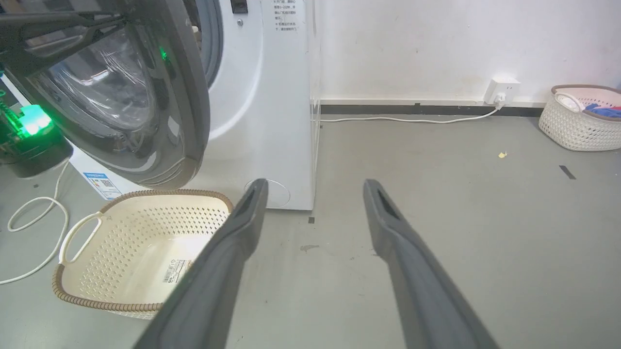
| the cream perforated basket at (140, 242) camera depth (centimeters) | 58.0 |
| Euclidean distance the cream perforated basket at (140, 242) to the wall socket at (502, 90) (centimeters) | 126.6 |
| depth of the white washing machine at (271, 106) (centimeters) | 43.3 |
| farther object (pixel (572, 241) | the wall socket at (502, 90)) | wall socket at (502, 90) |
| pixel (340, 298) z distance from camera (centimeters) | 50.7 |
